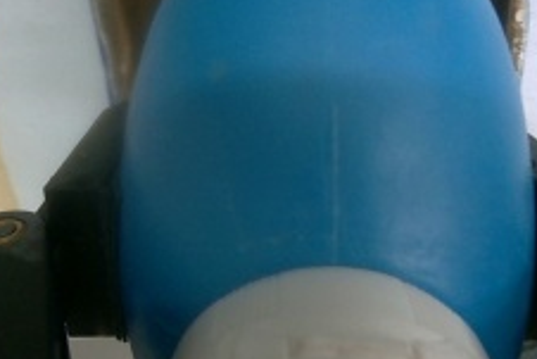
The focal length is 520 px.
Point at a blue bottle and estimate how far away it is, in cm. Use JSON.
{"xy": [326, 146], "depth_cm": 6.6}
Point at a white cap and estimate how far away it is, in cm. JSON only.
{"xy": [331, 334], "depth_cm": 5.3}
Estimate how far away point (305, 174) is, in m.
0.066
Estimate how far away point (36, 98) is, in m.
0.312
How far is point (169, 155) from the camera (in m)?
0.072
